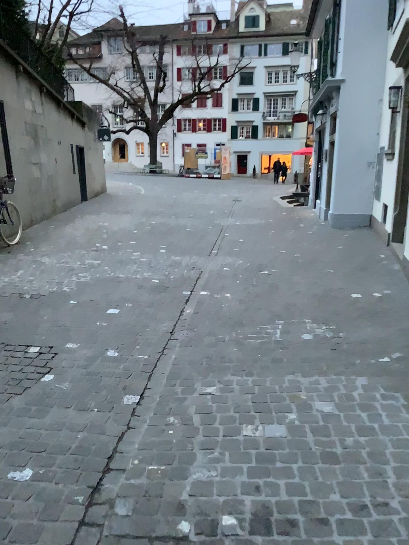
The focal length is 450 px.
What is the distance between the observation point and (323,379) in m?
2.76

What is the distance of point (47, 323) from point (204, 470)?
2.25m

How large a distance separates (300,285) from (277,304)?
0.64 metres

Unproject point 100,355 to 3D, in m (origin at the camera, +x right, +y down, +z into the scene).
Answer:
(-0.74, 0.63, 3.20)

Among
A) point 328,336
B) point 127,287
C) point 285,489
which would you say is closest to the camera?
point 285,489

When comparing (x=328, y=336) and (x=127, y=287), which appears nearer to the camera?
(x=328, y=336)

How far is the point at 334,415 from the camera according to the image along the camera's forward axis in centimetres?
237

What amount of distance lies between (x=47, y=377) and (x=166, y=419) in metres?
0.92

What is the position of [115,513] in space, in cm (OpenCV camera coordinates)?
(-35, 98, 179)

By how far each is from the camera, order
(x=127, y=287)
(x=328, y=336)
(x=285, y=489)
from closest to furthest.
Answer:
(x=285, y=489) < (x=328, y=336) < (x=127, y=287)

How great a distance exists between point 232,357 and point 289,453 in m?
1.10

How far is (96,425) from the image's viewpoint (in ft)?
7.76

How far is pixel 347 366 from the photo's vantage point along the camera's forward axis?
2914mm

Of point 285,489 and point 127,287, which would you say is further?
point 127,287

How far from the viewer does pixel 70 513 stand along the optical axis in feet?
5.87

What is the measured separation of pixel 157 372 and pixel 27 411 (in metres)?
0.84

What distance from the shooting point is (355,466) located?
198cm

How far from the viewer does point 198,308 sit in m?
4.15

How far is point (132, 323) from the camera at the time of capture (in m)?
3.79

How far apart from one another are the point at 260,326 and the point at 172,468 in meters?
1.81

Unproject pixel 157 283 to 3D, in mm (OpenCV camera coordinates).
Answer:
(-509, 184, 4984)

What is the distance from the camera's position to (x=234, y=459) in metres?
2.06
